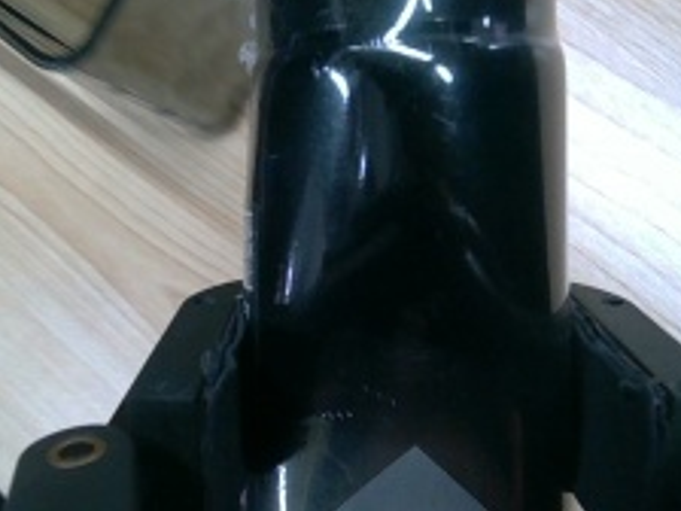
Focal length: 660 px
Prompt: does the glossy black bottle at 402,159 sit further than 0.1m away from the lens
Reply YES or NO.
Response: NO

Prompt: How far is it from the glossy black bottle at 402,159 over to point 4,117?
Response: approx. 0.212m

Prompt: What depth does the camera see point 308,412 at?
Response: approx. 0.079m

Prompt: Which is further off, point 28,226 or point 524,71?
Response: point 28,226

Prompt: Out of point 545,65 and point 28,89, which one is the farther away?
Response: point 28,89

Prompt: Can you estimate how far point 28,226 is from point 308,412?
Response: approx. 0.193m

